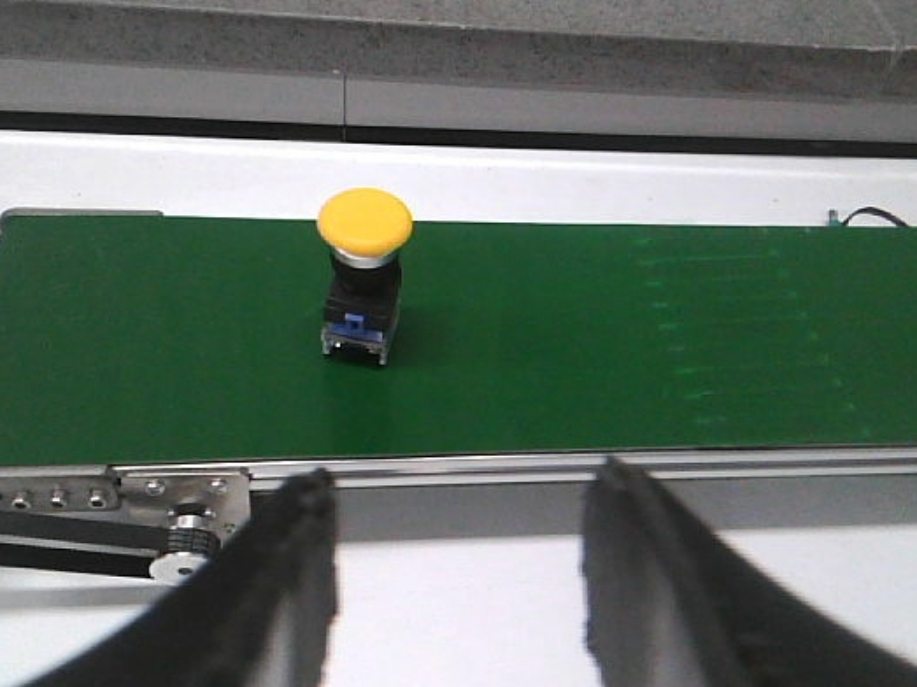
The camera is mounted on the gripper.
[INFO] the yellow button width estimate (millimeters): 37
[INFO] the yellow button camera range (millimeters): 339
